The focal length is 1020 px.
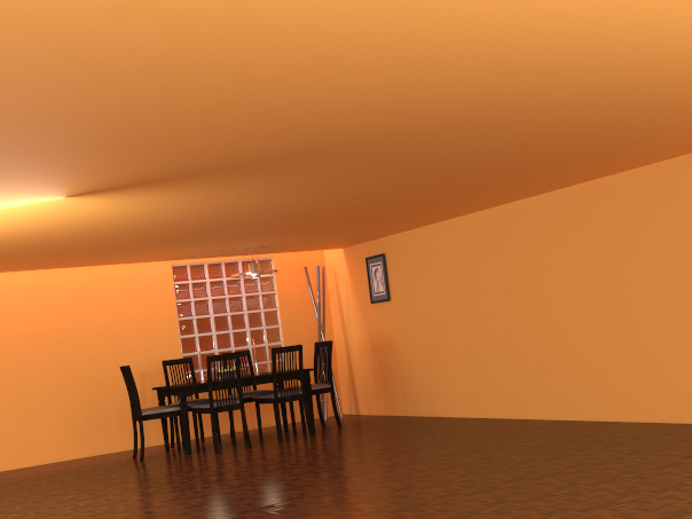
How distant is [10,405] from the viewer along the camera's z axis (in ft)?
30.2

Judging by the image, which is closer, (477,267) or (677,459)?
(677,459)

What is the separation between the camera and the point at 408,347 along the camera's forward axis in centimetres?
945

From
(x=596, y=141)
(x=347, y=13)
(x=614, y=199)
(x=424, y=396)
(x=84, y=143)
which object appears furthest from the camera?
(x=424, y=396)

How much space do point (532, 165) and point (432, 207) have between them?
5.61 feet

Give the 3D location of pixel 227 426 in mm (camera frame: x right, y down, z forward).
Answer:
(-1173, 1661, 10102)

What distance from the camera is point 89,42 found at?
285cm

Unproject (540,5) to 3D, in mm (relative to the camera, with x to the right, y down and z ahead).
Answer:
(555, -724, 2915)

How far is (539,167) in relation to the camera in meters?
6.19

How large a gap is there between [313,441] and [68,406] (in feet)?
8.34

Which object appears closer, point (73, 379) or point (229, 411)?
point (229, 411)

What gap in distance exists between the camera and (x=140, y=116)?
375 centimetres

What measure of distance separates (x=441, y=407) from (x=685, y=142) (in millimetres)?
3933

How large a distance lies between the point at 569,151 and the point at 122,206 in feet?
8.37

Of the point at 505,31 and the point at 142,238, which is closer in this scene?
the point at 505,31

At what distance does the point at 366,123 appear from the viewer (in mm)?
4298

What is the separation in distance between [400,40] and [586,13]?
0.56 meters

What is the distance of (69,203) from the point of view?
5.56 meters

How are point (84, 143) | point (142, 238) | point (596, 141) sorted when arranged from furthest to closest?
point (142, 238) > point (596, 141) > point (84, 143)

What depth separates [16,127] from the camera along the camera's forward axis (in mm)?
3729

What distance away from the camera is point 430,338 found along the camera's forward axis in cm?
911

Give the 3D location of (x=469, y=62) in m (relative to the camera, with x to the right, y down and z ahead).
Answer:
(0.42, -0.67, 3.47)

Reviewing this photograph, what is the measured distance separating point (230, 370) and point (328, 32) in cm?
619
